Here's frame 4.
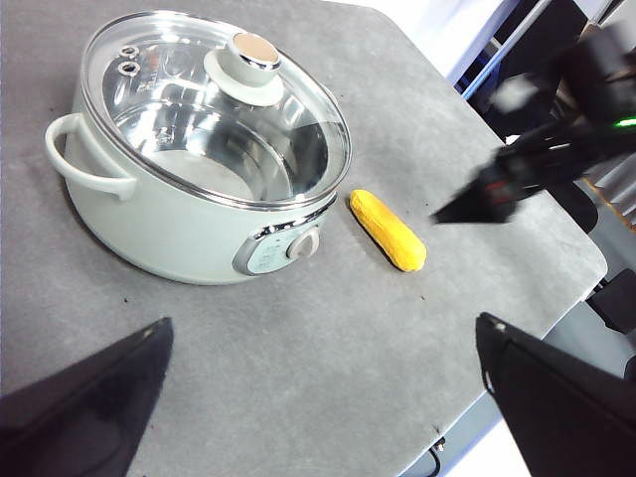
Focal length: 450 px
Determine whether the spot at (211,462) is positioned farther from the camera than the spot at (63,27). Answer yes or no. no
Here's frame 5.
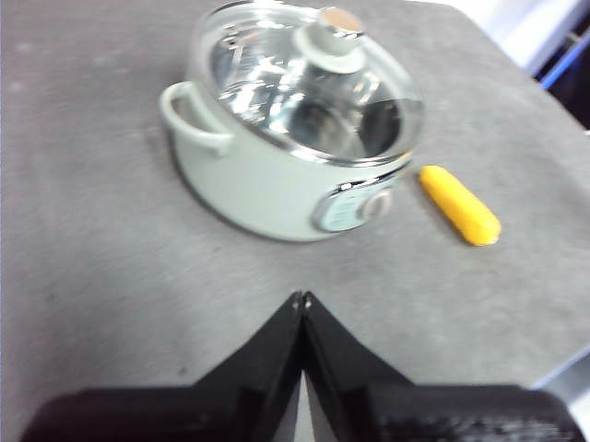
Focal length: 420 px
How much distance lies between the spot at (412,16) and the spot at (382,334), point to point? approx. 78.1 cm
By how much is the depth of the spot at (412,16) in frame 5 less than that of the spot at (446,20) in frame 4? 40.1 cm
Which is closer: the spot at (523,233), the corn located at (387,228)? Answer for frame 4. the corn located at (387,228)
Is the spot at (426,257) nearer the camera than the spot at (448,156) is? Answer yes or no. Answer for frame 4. yes
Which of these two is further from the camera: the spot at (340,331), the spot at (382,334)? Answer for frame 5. the spot at (382,334)
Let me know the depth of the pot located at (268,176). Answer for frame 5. approx. 36.1 cm
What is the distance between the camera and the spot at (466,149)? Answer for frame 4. approx. 87.0 cm
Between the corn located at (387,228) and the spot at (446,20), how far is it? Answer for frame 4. approx. 102.2 cm
